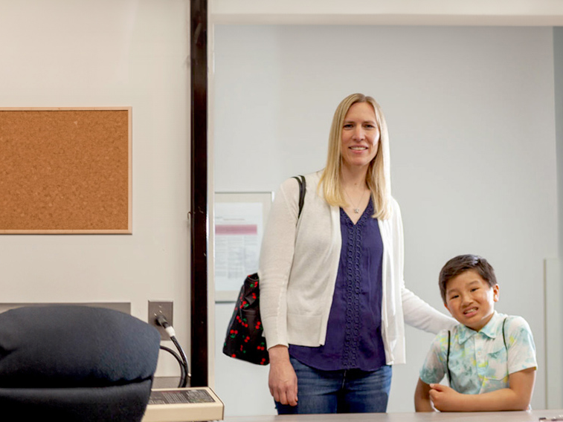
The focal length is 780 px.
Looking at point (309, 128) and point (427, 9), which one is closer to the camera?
point (427, 9)

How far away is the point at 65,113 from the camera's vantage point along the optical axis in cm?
238

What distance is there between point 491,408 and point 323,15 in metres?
1.27

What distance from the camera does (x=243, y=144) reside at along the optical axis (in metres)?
3.62

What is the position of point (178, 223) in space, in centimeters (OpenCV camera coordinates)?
(-31, 4, 237)

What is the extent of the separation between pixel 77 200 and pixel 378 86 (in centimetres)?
180

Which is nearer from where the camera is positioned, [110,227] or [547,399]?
[110,227]

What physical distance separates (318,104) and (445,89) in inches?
24.4

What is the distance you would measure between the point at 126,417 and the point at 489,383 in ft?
4.68

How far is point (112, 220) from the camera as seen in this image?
2.37m

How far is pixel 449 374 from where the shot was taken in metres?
2.28

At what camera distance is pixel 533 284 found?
3.69 metres

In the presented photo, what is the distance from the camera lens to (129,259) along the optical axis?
237cm

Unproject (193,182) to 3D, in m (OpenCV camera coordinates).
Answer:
(-0.26, -0.09, 2.34)

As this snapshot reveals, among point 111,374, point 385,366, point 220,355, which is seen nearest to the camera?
point 111,374

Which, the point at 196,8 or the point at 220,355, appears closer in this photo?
the point at 196,8

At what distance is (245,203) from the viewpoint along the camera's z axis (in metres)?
3.58

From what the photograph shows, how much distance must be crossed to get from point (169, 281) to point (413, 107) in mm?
1798

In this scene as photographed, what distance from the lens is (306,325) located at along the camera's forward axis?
212 centimetres

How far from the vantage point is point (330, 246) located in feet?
7.04

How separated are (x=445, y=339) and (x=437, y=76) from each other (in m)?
1.78

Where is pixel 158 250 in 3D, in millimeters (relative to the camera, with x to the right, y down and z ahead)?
(-373, 118, 2368)

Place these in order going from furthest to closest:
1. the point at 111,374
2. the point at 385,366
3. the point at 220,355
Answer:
the point at 220,355 → the point at 385,366 → the point at 111,374
